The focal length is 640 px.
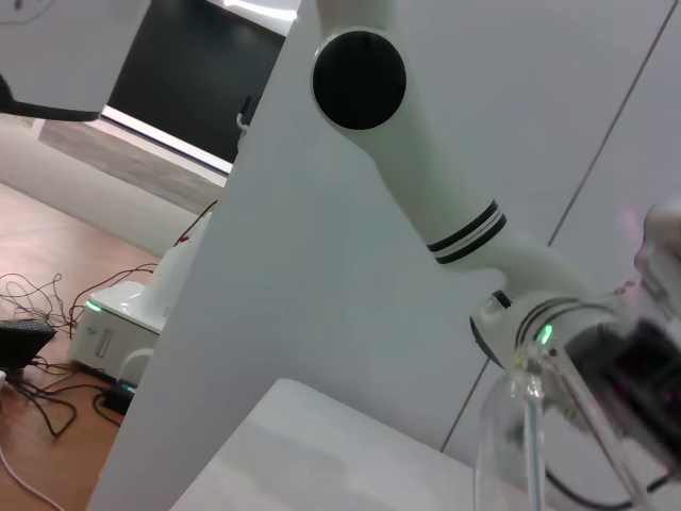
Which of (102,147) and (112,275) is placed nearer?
(112,275)

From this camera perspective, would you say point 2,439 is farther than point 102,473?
Yes

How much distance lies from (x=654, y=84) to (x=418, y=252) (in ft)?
1.023

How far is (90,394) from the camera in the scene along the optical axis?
1.798m

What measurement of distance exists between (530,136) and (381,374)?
32.5 cm

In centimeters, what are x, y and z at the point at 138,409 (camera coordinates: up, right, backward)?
(-19.3, -26.5, -82.4)

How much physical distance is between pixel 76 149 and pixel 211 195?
801 mm

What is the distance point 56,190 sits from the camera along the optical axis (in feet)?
11.194

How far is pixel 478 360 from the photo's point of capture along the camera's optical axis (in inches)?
30.01

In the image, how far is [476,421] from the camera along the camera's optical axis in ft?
2.516

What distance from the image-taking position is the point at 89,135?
377.5 centimetres

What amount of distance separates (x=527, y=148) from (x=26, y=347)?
153.9cm

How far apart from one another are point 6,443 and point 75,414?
22.5cm

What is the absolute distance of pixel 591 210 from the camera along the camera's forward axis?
0.725m

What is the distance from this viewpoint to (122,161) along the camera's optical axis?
3.717 meters

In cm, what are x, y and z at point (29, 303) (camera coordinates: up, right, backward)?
(-15.5, -105.7, -216.1)

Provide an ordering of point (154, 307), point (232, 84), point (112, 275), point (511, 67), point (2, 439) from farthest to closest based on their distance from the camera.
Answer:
1. point (232, 84)
2. point (112, 275)
3. point (154, 307)
4. point (2, 439)
5. point (511, 67)

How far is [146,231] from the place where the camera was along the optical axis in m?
3.311

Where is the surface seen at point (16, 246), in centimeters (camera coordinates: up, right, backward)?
(4.3, -130.0, -255.6)

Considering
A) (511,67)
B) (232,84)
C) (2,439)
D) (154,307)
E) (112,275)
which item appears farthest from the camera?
(232,84)

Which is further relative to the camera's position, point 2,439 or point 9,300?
point 9,300

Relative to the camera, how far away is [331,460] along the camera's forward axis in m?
0.631

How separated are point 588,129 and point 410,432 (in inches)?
15.99
